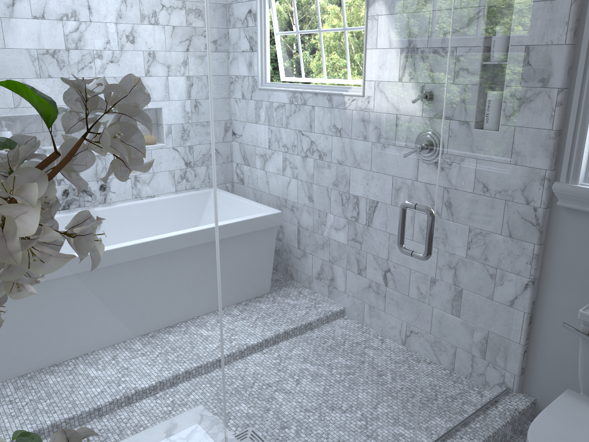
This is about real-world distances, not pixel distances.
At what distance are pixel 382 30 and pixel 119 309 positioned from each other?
130 inches

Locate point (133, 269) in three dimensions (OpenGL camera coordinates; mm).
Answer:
(-1243, -371, -3944)

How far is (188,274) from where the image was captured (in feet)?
13.2

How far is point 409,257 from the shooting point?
3.96 m

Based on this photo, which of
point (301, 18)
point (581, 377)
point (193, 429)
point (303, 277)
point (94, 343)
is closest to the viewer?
point (193, 429)

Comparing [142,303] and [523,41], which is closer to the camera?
[142,303]

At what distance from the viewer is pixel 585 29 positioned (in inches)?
74.8

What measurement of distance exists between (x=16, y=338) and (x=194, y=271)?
1345 millimetres

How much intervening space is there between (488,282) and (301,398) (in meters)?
1.84

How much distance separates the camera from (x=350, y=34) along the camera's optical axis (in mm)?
4851

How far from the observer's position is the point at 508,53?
4.46 m

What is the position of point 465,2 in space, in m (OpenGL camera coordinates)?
(1.52, 1.94, -4.54)

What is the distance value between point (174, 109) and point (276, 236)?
1.69 meters

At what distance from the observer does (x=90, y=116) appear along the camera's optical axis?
4914mm

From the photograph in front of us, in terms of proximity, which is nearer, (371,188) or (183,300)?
(183,300)

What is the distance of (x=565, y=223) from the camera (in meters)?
2.11

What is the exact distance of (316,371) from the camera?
338 cm

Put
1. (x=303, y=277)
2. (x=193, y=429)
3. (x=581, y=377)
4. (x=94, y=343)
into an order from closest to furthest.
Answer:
1. (x=193, y=429)
2. (x=581, y=377)
3. (x=94, y=343)
4. (x=303, y=277)

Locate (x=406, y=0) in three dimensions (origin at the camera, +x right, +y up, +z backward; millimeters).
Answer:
(1016, 1998, -4631)

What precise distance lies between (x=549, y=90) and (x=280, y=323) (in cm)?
311

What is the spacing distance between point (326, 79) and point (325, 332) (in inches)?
96.3

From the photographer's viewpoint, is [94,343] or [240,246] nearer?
[94,343]

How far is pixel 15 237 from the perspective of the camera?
43 cm
